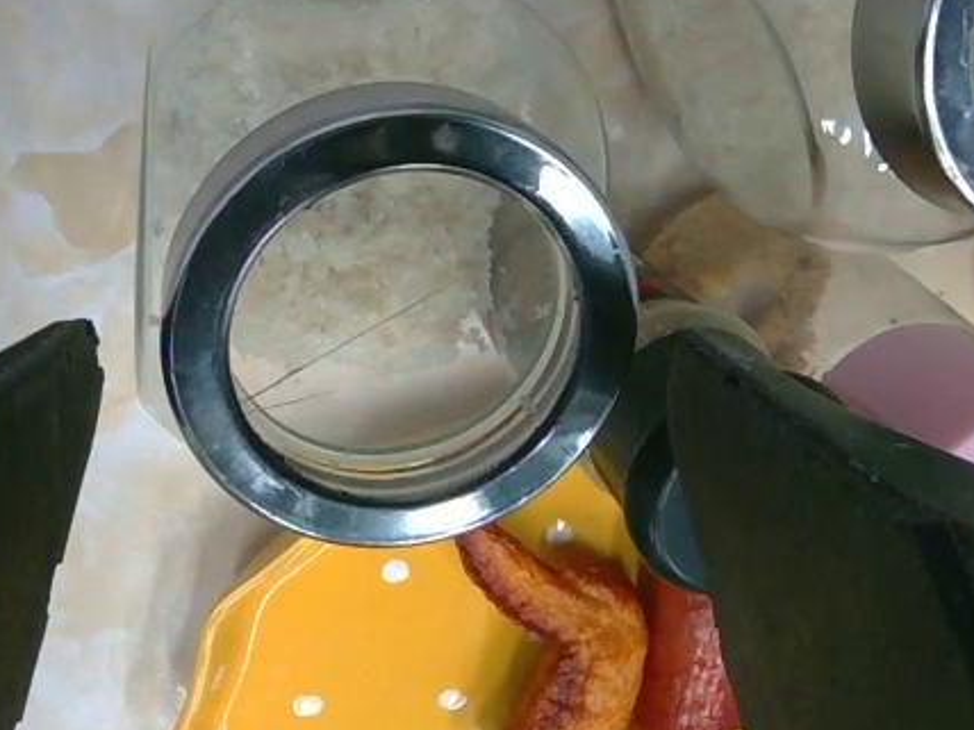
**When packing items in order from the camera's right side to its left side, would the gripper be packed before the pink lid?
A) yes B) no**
B

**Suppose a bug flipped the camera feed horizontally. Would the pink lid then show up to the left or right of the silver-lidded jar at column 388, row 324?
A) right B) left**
B

